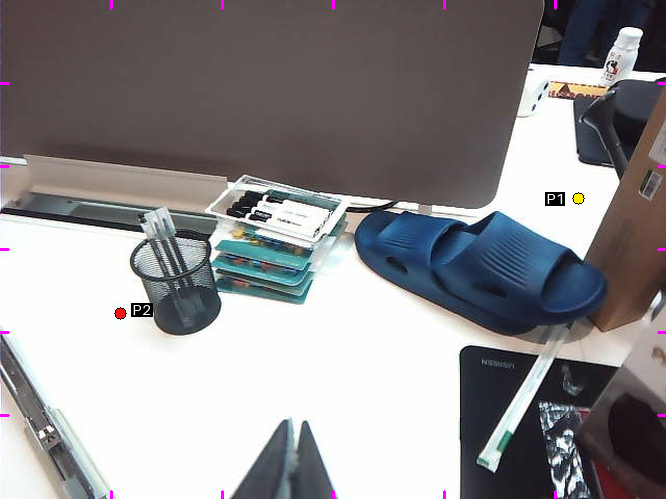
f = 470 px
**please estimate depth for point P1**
79.9 centimeters

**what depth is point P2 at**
61.0 centimeters

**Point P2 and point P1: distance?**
72.8 centimeters

